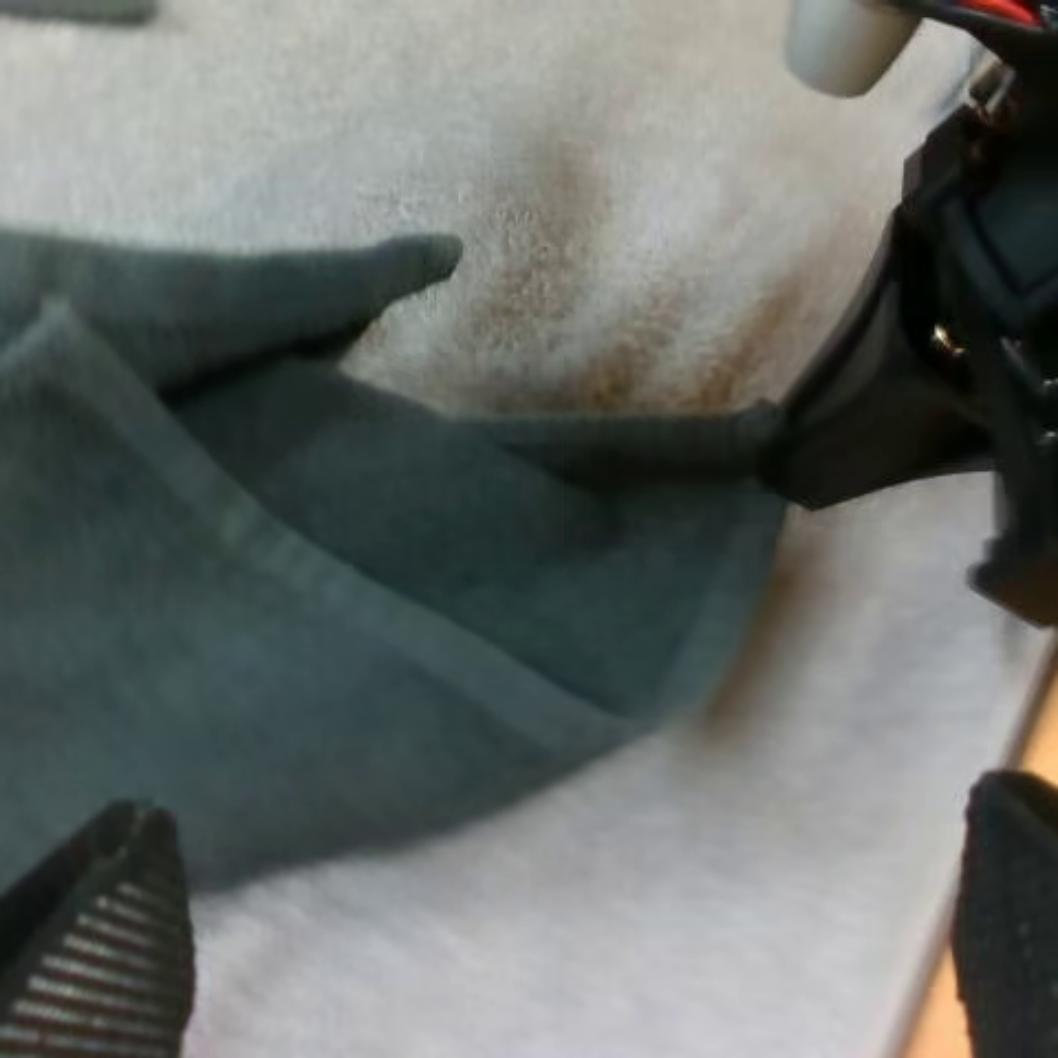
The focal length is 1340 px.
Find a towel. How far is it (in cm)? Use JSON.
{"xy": [228, 640], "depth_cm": 32.6}
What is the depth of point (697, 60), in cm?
48.7
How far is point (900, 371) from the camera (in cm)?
29.7
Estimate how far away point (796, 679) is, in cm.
38.5
